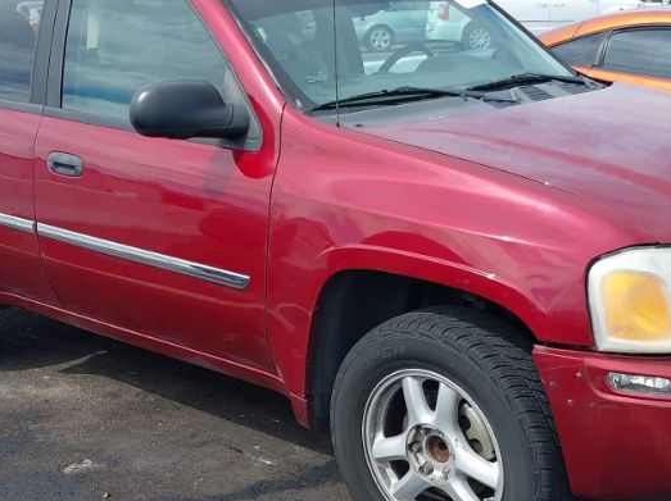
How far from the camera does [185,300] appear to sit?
12.9ft

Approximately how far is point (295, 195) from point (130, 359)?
2.17 m

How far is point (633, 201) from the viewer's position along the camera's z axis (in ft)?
9.87

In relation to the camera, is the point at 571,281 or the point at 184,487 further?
the point at 184,487

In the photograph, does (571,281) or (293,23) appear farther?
(293,23)

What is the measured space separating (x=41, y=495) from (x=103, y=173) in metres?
1.14

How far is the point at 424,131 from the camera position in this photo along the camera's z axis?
349cm

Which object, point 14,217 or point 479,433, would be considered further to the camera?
point 14,217

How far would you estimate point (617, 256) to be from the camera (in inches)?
113

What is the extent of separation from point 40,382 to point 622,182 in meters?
3.00

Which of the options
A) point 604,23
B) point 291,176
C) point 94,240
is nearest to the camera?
point 291,176

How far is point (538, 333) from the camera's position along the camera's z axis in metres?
2.94

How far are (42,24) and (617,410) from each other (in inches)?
108

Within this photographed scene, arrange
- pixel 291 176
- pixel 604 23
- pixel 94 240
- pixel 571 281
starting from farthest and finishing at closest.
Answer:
pixel 604 23 > pixel 94 240 > pixel 291 176 > pixel 571 281

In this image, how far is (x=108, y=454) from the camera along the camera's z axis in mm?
4308

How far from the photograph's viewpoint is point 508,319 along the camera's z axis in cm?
322

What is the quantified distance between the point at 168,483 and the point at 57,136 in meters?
1.34

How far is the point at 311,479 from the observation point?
13.2ft

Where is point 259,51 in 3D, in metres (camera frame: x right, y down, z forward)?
(-0.25, -0.65, 3.78)

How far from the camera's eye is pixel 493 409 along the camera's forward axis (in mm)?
3033

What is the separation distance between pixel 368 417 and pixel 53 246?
5.28ft

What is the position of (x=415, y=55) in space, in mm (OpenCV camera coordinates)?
(284, -696, 4098)

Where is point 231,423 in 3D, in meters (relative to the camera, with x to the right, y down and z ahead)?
(-0.41, 0.69, 4.56)
